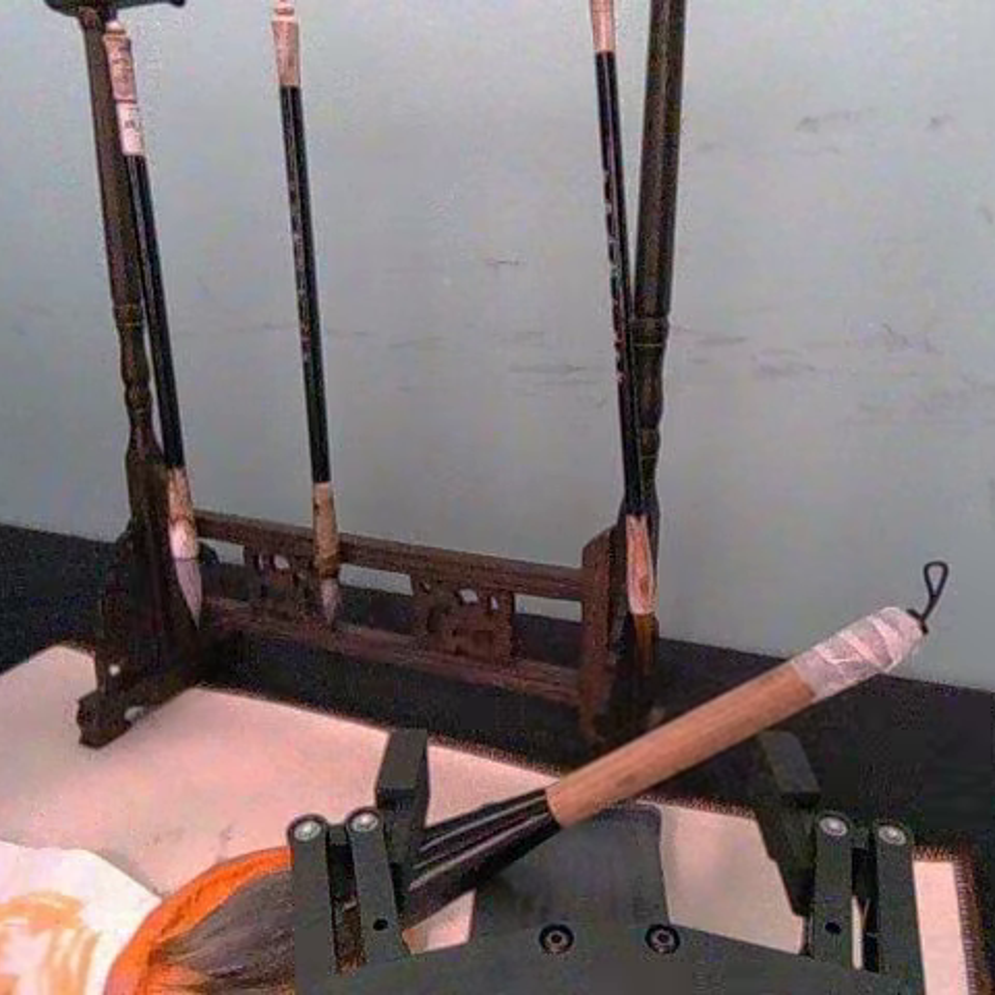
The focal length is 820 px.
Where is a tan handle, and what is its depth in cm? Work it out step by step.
Location: (884, 637)
Edge pixels: (549, 807), (918, 622)
Apparent size = √((918 − 549)² + (807 − 622)²) = 413 px
Real size ≈ 11.6 cm
Distance = focal length × real size ÷ apparent size = 820 × 11.6 ÷ 413 = 23.0 cm
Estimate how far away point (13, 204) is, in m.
0.603
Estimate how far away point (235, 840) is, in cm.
34.1
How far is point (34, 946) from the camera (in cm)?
27.7
